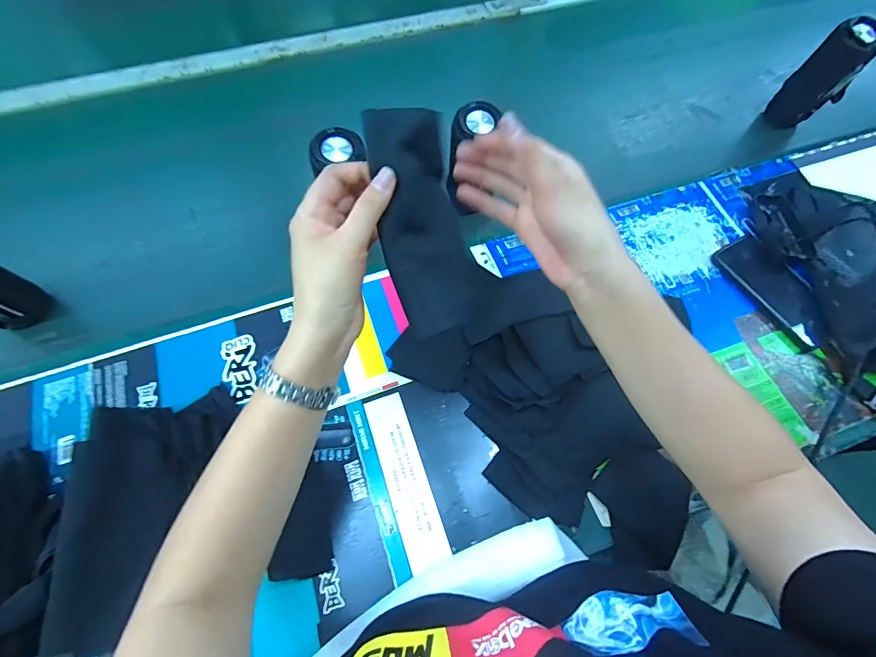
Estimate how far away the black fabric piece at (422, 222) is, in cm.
31.3
